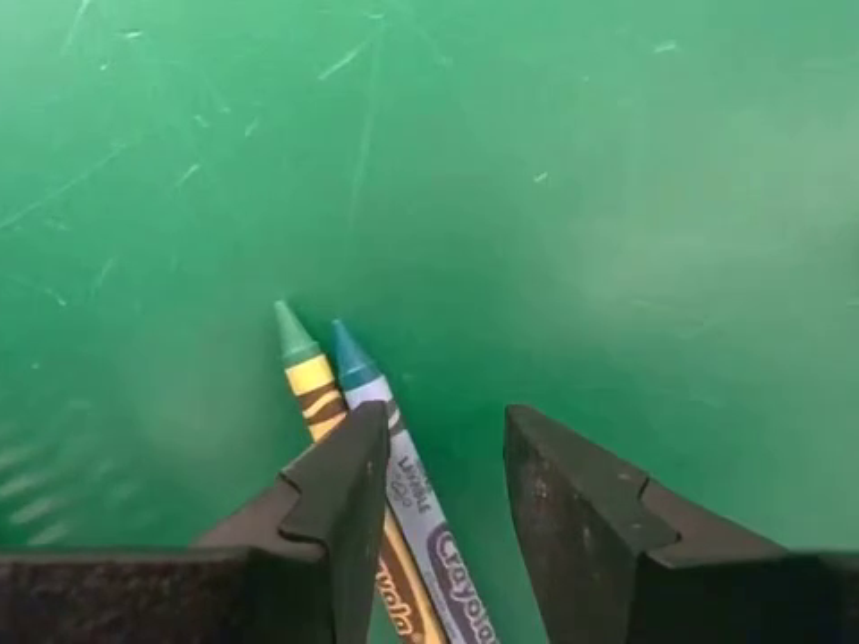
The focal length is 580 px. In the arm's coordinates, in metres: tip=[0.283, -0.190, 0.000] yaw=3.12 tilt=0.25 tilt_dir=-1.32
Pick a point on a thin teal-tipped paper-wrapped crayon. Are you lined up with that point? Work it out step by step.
Thin teal-tipped paper-wrapped crayon: pixel (414, 501)
Going straight down, the gripper lands at: (446, 418)
Gap right in the picture ≈ -0.006 m
Gap up in the picture ≈ -0.014 m
Picture right, in the arm's axes = (cos(yaw), sin(yaw)) = (cos(3.12), sin(3.12)) = (-1.000, 0.022)
Picture up, in the arm's axes = (-sin(yaw), cos(yaw)) = (-0.022, -1.000)
Move = gap right × picture right + gap up × picture up = -0.006 × (-1.000, 0.022) + (-0.014) × (-0.022, -1.000) = (0.006, 0.014) m
Target = tip + move = (0.283, -0.190) + (0.006, 0.014) = (0.289, -0.176) m
Distance to move = √(0.006² + 0.014²) = 0.015 m
Lined up (within 0.02 m)? 0.015 < 0.02, so yes
